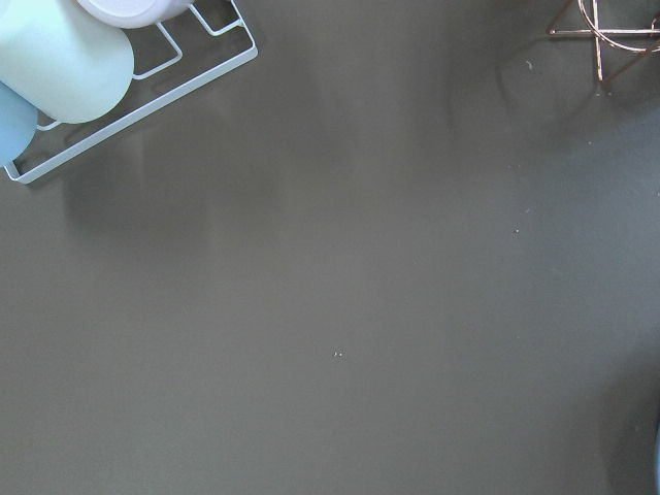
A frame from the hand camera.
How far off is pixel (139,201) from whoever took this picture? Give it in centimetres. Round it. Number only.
40
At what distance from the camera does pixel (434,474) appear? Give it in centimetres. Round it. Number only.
37
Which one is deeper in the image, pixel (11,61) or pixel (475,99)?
pixel (475,99)
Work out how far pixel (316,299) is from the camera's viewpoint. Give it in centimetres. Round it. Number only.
39
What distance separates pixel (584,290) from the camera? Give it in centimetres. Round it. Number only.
38
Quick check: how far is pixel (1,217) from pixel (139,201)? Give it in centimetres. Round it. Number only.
12
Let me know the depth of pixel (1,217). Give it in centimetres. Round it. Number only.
40
